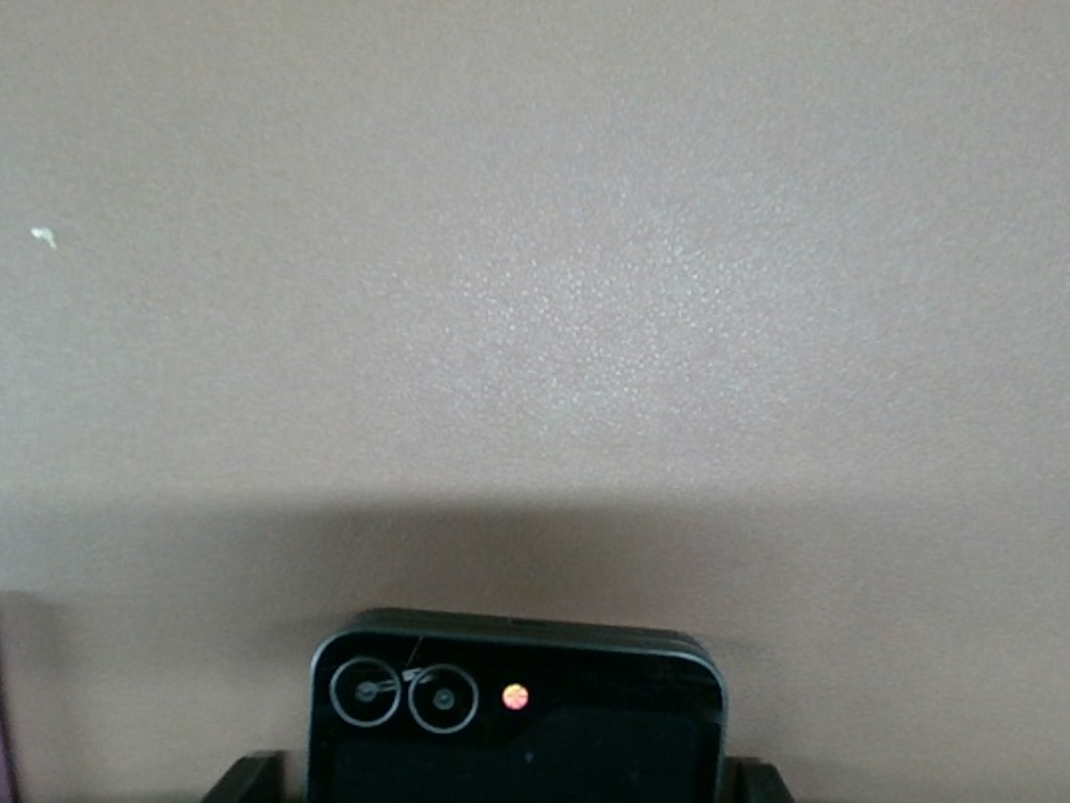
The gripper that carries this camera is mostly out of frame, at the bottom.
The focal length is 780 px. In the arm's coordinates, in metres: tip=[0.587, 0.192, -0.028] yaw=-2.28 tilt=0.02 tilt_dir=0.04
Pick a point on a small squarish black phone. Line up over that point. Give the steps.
Small squarish black phone: at (523, 748)
Where the gripper would land: (509, 778)
Gap right in the image ≈ 0.005 m
Gap up in the image ≈ 0.020 m
Image right, in the arm's axes = (cos(yaw), sin(yaw)) = (cos(-2.28), sin(-2.28)) = (-0.651, -0.759)
Image up, in the arm's axes = (-sin(yaw), cos(yaw)) = (0.759, -0.651)
Move = gap right × image right + gap up × image up = 0.005 × (-0.651, -0.759) + 0.020 × (0.759, -0.651) = (0.012, -0.017) m
Target = tip + move = (0.587, 0.192) + (0.012, -0.017) = (0.599, 0.175) m
Distance to move = √(0.012² + (-0.017)²) = 0.021 m
Lined up already (within 0.02 m)? 0.021 ≥ 0.02, so no
